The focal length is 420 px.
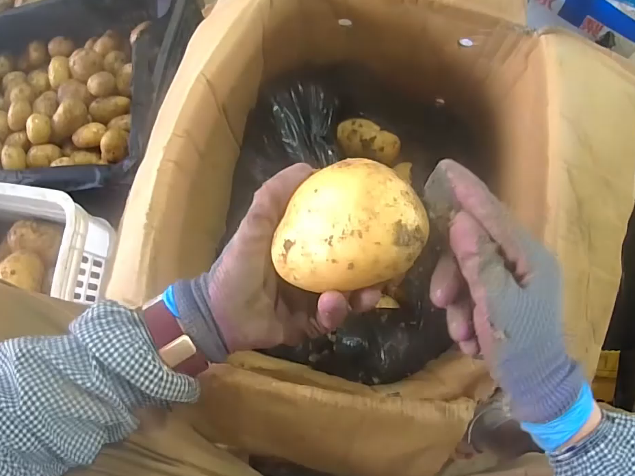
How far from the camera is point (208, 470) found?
0.348 m

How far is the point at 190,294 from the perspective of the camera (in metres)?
0.269

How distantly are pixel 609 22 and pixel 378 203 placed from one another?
602 millimetres

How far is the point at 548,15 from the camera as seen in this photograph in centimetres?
53.7

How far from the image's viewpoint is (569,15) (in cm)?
52.2

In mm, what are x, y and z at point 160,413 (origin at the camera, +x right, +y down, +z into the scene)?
(-153, 169, 364)

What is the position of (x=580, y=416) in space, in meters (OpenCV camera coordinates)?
(0.162, 0.107, 0.205)

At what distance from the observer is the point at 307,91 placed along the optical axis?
0.558m

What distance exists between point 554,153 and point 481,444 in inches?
16.96

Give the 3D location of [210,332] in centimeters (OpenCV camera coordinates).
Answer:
(-7.1, 6.2, 26.7)

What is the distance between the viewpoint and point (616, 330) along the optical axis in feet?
1.810

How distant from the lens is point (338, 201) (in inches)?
9.50

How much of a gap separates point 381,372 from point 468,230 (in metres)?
0.298

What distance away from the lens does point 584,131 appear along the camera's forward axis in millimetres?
371

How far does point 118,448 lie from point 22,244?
1.423 ft

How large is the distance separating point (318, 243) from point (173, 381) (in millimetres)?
127

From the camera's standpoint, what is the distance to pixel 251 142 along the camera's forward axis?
57.4 cm
